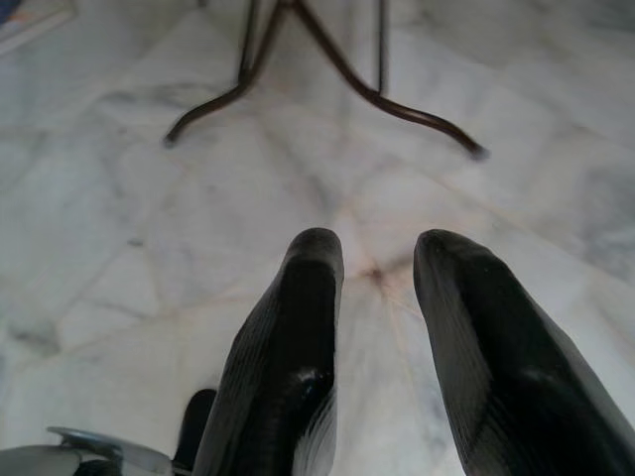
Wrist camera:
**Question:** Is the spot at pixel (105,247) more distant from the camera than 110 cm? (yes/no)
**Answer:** no

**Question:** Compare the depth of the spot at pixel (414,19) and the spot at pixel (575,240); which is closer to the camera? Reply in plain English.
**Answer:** Between the spot at pixel (414,19) and the spot at pixel (575,240), the one more in the foreground is the spot at pixel (575,240).

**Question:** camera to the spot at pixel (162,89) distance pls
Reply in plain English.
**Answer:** The distance between the camera and the spot at pixel (162,89) comes out to 91.6 cm.

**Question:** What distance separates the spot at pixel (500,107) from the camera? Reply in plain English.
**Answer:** From where the picture was taken, the spot at pixel (500,107) is about 82.8 cm away.

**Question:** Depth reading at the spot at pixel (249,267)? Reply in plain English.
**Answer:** The camera sees the spot at pixel (249,267) at a depth of 75.7 cm.

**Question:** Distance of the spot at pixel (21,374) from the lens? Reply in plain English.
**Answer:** The distance between the lens and the spot at pixel (21,374) is 73.0 cm.

